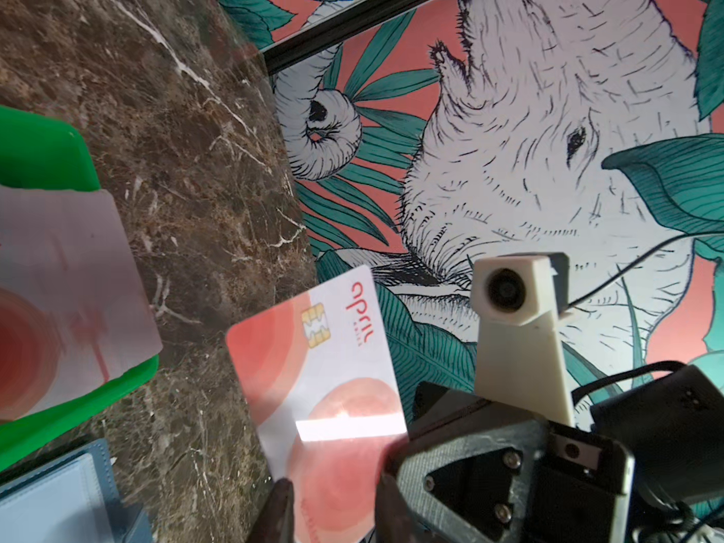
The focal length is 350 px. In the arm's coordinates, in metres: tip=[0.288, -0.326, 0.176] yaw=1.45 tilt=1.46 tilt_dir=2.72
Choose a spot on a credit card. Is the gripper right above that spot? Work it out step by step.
Credit card: at (317, 383)
Where the gripper would land: (313, 496)
Error right in the image ≈ -0.018 m
Error up in the image ≈ 0.022 m
Image right, in the arm's axes = (cos(yaw), sin(yaw)) = (cos(1.45), sin(1.45)) = (0.121, 0.993)
Image up, in the arm's axes = (-sin(yaw), cos(yaw)) = (-0.993, 0.121)
Move = error right * image right + error up * image up = -0.018 * (0.121, 0.993) + 0.022 * (-0.993, 0.121) = (-0.024, -0.015) m
New position = tip + move = (0.288, -0.326) + (-0.024, -0.015) = (0.264, -0.341) m
Distance to move = sqrt((-0.024)^2 + (-0.015)^2) = 0.028 m
Lined up (within 0.02 m)? 0.028 >= 0.02, so no
